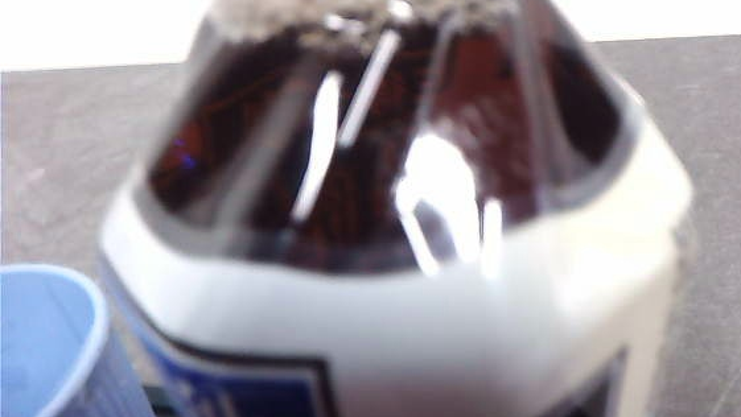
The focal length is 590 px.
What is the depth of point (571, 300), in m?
0.154
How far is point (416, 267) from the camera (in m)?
0.071
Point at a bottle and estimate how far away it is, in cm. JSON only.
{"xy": [394, 254], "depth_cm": 7.1}
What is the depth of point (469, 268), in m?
0.078
